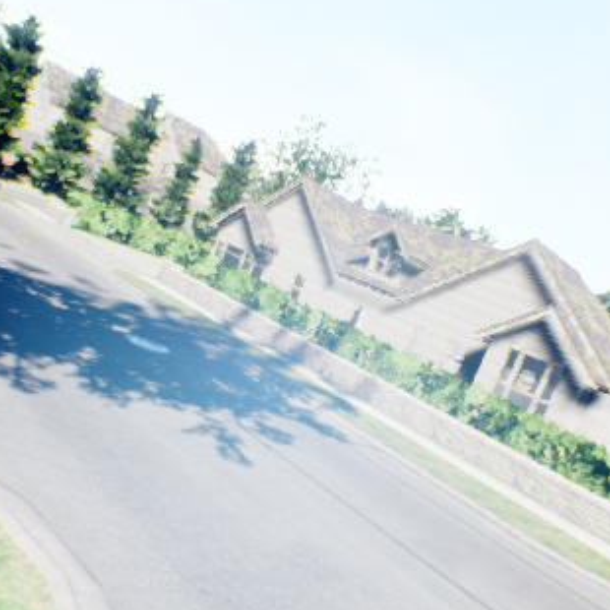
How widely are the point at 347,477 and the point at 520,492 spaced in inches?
237

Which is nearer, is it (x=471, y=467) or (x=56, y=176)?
(x=471, y=467)

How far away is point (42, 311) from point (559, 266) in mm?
21888

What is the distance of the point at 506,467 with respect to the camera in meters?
15.2

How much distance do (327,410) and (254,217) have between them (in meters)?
23.9

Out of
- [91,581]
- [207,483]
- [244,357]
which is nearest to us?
[91,581]

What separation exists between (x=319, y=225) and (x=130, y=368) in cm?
2413

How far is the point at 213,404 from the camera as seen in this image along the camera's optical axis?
11.7 metres

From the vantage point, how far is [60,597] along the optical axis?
4627 millimetres

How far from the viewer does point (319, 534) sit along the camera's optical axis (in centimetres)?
785

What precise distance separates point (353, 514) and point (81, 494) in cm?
408

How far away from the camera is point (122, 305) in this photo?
1802 centimetres

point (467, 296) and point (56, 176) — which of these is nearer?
point (467, 296)

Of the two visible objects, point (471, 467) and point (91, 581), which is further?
point (471, 467)

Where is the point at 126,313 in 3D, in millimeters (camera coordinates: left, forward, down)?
(4765, 17084, 265)

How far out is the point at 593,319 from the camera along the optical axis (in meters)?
26.6

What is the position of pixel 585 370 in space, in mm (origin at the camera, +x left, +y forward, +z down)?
(-10171, 22441, 2415)

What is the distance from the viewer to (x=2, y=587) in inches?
177

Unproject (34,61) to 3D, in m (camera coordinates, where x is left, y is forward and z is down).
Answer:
(20.41, 48.75, -18.32)

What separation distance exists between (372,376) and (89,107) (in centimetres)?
4335

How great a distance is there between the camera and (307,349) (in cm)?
2040

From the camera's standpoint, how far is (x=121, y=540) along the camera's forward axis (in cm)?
593

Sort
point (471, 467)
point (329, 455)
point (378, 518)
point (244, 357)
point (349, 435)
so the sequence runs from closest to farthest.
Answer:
point (378, 518) → point (329, 455) → point (349, 435) → point (471, 467) → point (244, 357)
